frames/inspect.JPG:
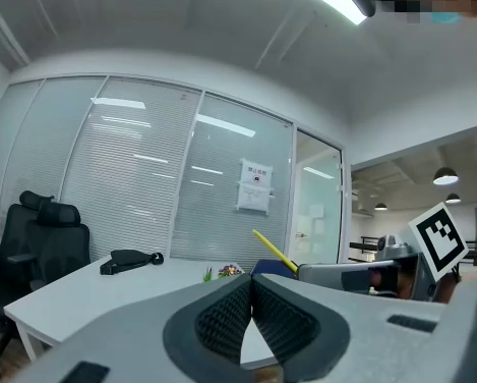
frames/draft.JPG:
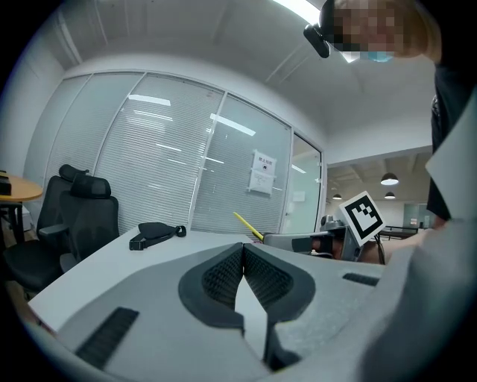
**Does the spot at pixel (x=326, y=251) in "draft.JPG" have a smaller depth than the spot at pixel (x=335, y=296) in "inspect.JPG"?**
no

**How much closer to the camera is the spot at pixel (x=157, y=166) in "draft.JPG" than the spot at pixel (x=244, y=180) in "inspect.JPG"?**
0.55m

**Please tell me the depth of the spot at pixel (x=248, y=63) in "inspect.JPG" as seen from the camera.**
1.65m

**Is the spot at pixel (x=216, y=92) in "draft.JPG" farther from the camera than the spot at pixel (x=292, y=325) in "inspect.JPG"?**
yes

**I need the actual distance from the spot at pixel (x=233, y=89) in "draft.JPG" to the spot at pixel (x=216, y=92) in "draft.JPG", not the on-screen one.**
0.26m

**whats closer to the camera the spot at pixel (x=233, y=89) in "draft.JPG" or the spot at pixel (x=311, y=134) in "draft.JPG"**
the spot at pixel (x=233, y=89) in "draft.JPG"

